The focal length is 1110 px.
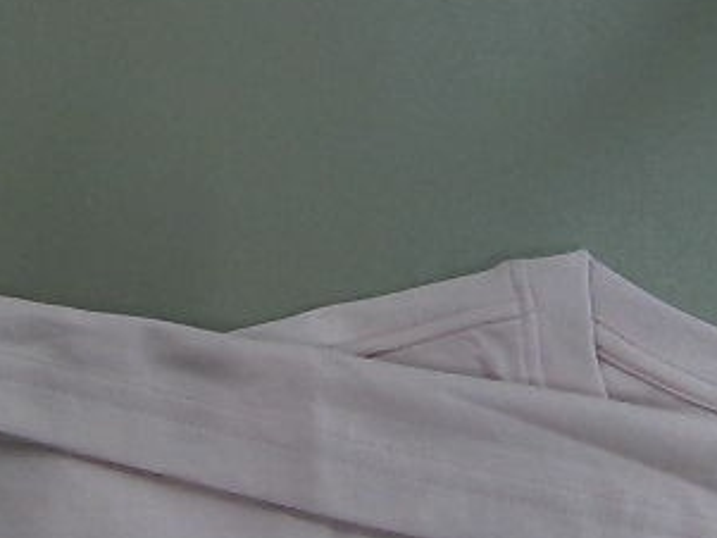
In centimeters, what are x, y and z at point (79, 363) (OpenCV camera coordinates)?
(-6.8, 2.3, 26.8)

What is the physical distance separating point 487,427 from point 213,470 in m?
0.072

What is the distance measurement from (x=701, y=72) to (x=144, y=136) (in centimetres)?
17.7

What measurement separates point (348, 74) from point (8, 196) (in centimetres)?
10.5

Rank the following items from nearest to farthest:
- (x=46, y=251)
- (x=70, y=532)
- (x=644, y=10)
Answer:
1. (x=70, y=532)
2. (x=46, y=251)
3. (x=644, y=10)

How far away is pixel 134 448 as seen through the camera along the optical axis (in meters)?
0.266

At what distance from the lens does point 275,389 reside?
280 millimetres

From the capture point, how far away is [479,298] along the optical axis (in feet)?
1.008

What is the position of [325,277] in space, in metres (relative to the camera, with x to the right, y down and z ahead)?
(-0.009, 0.002, 0.299)

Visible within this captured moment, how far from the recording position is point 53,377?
0.265 m

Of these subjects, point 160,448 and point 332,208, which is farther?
point 332,208

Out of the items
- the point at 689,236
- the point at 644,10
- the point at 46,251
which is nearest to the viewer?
the point at 46,251

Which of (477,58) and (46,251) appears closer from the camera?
(46,251)

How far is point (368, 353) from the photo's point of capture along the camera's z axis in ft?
0.968

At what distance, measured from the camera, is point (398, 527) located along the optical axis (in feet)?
0.918

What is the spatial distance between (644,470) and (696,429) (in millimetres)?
19

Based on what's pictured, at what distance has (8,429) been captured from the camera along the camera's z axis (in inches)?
10.11

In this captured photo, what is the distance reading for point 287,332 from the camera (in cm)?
29.0

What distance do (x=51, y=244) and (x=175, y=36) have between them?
7.3cm

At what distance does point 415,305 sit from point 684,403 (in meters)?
0.078

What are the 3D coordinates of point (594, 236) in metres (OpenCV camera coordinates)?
(0.066, -0.010, 0.326)

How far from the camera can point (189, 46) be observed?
0.309 m

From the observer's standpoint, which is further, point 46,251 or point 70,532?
point 46,251
